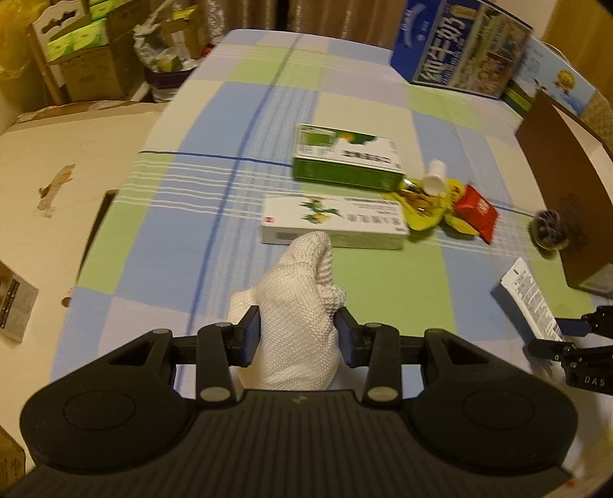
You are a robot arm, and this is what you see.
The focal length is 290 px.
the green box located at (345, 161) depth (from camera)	11 inches
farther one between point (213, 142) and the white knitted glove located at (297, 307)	point (213, 142)
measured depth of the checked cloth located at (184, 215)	10 inches
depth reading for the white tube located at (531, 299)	8 inches
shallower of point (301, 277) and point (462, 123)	point (301, 277)
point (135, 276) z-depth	9 inches
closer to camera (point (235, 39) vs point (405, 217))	point (405, 217)
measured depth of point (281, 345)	5 inches
